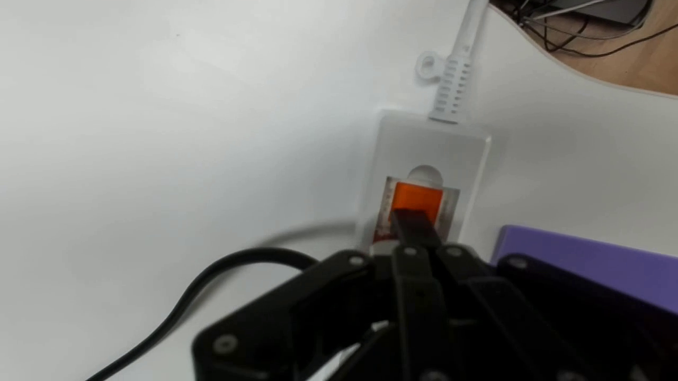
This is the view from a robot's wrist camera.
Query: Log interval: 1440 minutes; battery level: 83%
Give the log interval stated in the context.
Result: 1440 minutes
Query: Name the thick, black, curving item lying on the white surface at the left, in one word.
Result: Cable
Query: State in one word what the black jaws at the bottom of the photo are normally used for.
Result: Gripping
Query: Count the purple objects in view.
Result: There is one purple object.
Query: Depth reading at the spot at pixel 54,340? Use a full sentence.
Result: The photo places the spot at pixel 54,340 at a depth of 0.263 m.
